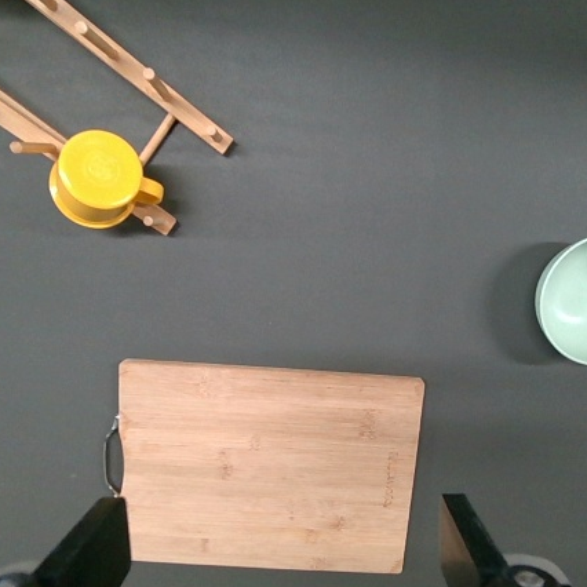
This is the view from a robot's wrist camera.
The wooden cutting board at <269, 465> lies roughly 445 millimetres from the fingertips.
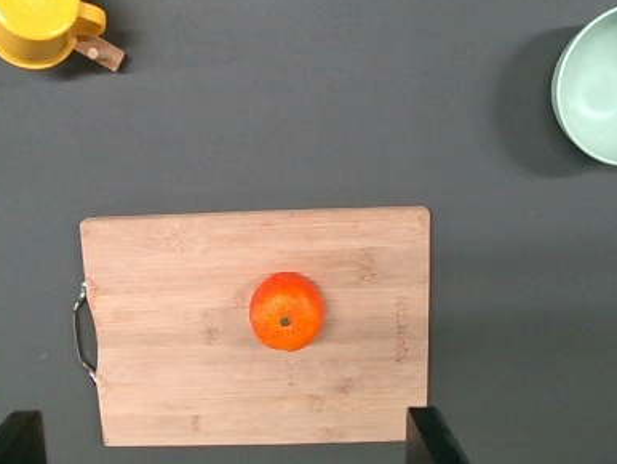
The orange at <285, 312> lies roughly 375 millimetres from the fingertips.
